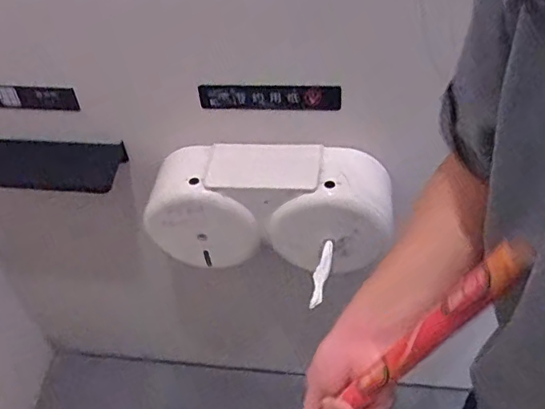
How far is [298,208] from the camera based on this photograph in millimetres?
754

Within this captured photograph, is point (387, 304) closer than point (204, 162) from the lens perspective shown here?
Yes

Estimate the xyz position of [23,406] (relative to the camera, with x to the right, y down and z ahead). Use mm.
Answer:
(-531, 430, 1165)

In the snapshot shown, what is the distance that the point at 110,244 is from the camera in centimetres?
118.4

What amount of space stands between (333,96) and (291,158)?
10.3 cm

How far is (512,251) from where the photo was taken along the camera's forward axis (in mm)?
311

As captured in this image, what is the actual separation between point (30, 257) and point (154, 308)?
31.3cm

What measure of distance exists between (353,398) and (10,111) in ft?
2.062

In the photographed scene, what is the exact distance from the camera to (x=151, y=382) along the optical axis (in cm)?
129.2

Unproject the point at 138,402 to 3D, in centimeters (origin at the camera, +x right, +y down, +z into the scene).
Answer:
(-31.5, 46.3, 127.9)

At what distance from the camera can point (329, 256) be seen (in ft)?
2.526

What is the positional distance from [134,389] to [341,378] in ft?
3.081

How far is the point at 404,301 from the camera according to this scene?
0.449 meters

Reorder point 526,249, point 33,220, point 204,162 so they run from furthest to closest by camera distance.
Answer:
point 33,220 → point 204,162 → point 526,249

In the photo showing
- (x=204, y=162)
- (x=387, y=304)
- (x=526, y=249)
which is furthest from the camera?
(x=204, y=162)

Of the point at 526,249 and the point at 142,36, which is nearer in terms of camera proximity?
the point at 526,249

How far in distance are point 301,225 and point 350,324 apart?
32.3 cm

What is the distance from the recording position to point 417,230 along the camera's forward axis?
1.454 ft

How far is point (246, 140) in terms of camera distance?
0.791 metres

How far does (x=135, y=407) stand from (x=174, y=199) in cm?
70.7

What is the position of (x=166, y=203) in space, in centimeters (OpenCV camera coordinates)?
(-15.3, -0.2, 78.5)

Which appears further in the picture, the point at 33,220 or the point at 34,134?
the point at 33,220

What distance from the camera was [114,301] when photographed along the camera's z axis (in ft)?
4.066
